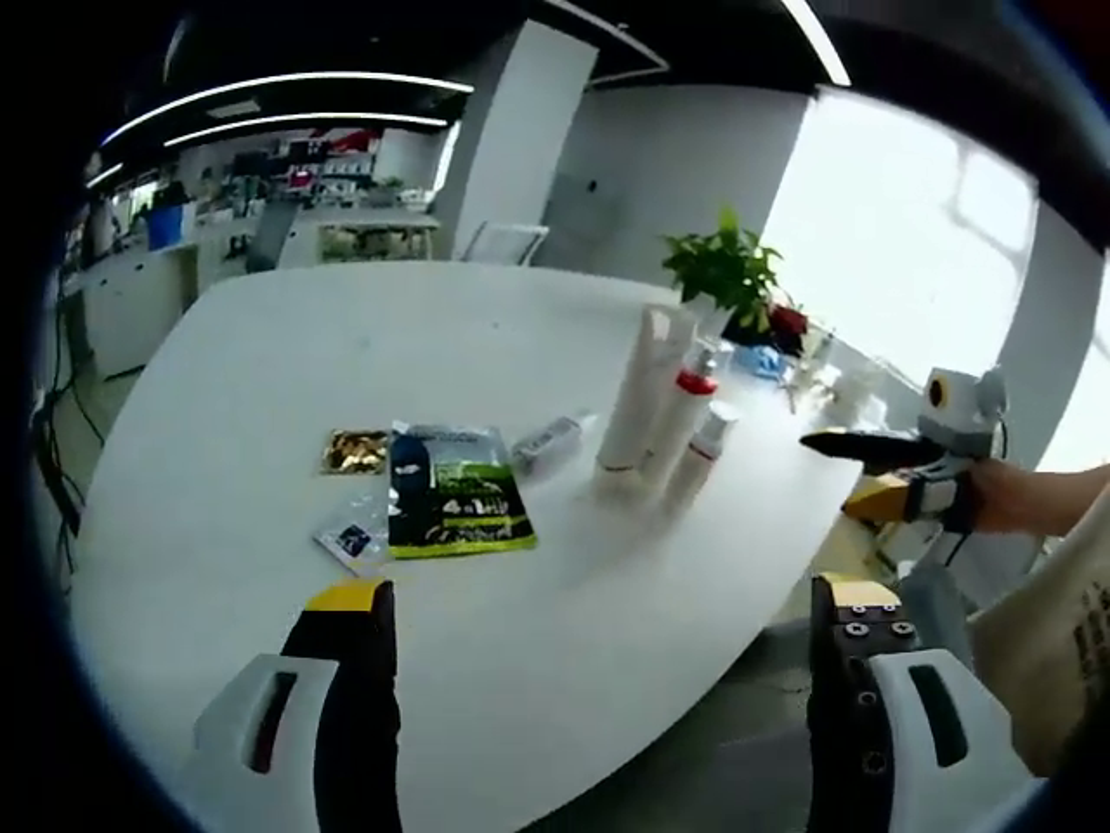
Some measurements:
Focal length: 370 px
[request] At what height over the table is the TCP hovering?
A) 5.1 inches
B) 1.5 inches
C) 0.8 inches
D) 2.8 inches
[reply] A
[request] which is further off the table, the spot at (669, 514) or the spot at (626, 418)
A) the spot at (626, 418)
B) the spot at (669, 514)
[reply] A
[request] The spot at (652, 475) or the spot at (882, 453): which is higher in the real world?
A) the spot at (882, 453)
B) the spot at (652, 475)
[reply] A
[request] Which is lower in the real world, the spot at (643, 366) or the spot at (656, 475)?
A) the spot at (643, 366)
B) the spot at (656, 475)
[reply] B
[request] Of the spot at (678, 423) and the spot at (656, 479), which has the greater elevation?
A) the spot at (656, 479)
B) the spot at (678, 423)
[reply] B
